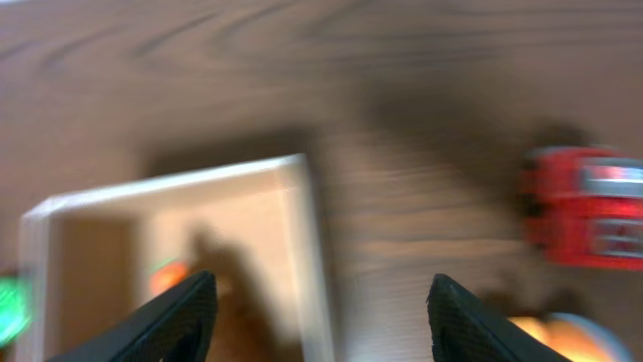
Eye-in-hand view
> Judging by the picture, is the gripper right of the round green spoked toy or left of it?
right
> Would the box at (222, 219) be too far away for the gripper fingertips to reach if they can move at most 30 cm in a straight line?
no
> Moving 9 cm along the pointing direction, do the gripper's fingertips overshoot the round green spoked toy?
no
